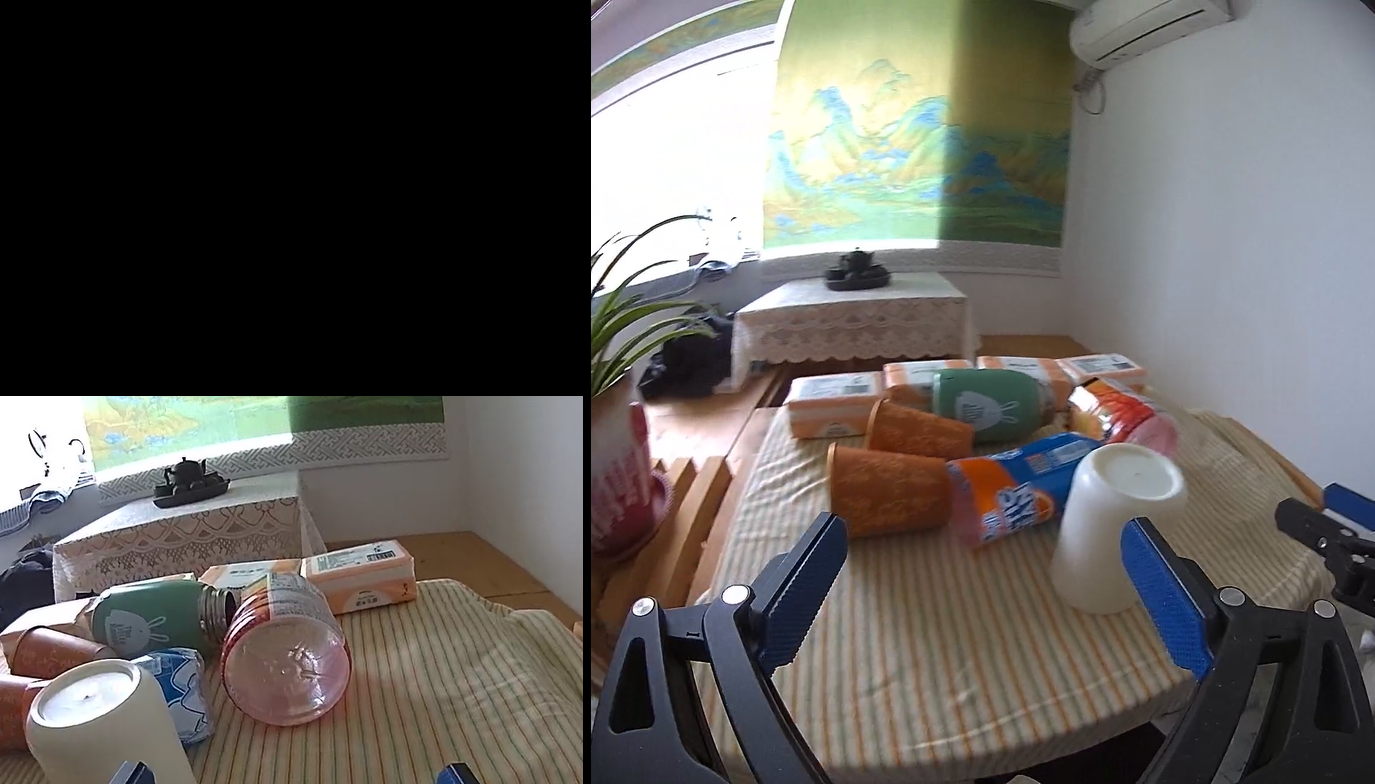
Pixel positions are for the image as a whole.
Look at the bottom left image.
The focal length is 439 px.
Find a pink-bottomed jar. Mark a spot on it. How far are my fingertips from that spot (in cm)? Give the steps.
Where the fingertips would meet: at (296, 768), depth ≈ 12.9 cm
Pink-bottomed jar: at (288, 662), depth ≈ 26.9 cm
Ahead = object depth - fingertip depth = 26.9 - 12.9 = 14.0 cm
Right of the fingertips ≈ -0.4 cm
Down from the fingertips ≈ -2.7 cm
Straight-line distance = √(ahead² + right² + down²) = √(14.0² + (-0.4)² + (-2.7)²) = 14.3 cm
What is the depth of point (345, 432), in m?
1.591
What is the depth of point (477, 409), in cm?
139.5
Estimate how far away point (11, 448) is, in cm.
202.6
